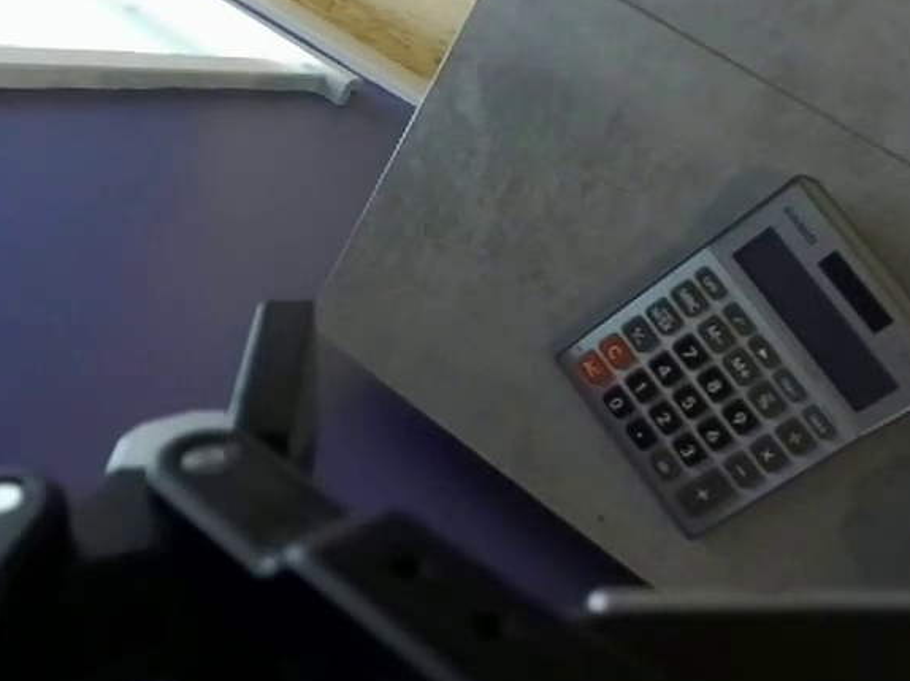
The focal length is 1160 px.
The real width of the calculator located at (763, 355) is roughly 14.3 centimeters.
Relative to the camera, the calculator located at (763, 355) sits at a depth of 50.3 centimeters.
